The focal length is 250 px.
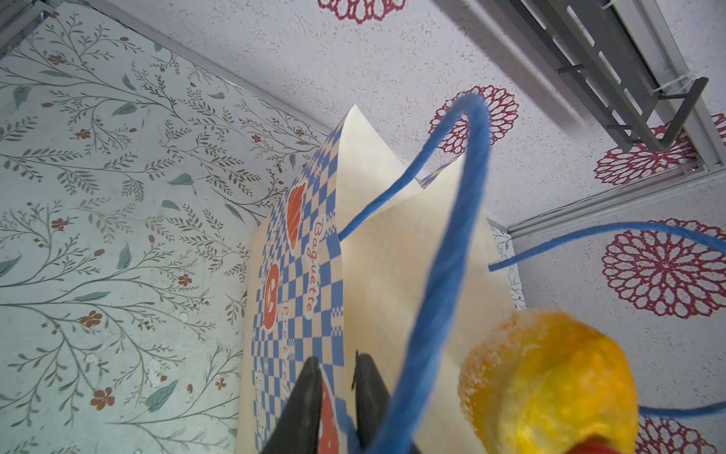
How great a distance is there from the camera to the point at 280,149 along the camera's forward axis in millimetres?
469

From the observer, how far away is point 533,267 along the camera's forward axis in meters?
0.80

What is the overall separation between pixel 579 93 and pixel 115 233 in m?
0.64

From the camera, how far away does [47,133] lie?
0.30m

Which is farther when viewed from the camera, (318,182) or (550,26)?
(550,26)

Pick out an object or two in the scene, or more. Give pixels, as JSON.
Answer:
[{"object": "blue cord handle", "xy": [448, 252]}]

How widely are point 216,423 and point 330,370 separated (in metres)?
0.27

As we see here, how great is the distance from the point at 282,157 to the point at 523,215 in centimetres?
77.9

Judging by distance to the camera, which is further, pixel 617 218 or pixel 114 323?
pixel 617 218

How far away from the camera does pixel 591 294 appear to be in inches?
26.12

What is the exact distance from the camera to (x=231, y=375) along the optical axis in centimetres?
31.7

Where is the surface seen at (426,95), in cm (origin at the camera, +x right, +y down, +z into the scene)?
(16.9, -24.2, 50.3)

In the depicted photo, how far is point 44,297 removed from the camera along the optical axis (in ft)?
0.85

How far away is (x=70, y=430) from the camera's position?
0.24 m

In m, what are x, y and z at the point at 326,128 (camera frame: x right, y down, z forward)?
(-0.034, -0.198, 0.554)

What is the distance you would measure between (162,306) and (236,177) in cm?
19.8

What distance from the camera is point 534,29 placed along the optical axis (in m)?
0.31

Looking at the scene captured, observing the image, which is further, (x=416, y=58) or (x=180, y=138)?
(x=416, y=58)
